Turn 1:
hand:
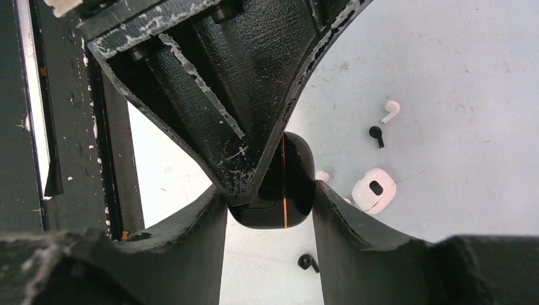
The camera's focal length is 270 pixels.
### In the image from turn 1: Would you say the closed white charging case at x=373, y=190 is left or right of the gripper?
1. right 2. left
1

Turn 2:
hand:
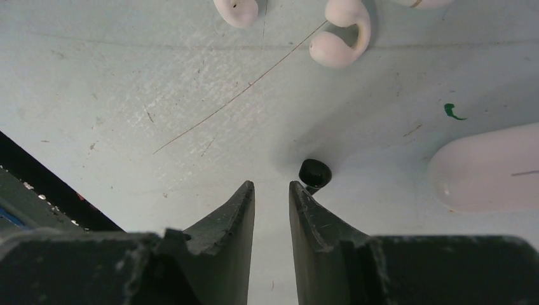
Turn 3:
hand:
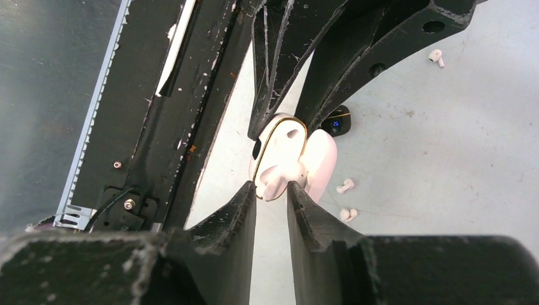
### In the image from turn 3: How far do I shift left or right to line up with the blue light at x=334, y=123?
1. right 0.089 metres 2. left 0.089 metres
1

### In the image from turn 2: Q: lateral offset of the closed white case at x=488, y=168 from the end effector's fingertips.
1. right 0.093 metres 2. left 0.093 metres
1

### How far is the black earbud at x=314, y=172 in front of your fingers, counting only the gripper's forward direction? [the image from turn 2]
0.008 metres

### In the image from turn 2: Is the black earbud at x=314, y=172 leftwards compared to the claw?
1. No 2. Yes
1

